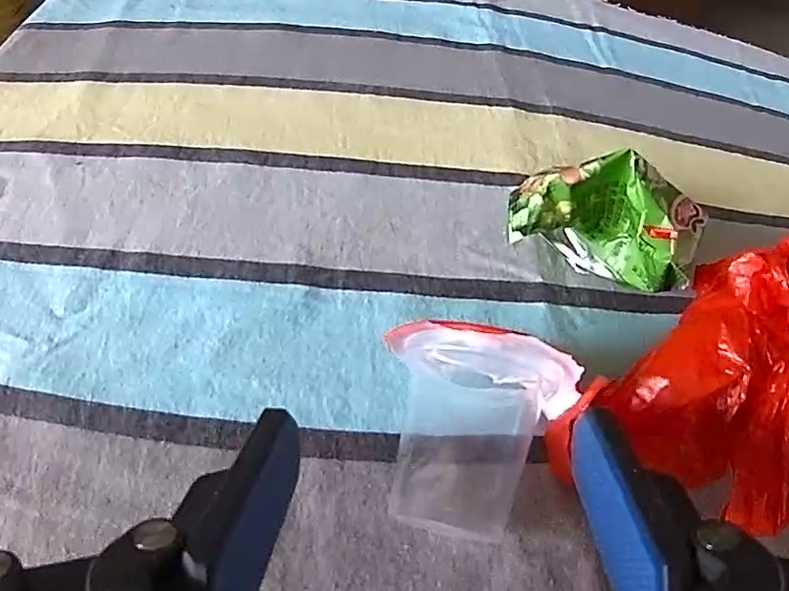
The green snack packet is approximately 56mm in width.
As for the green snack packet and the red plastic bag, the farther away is the green snack packet.
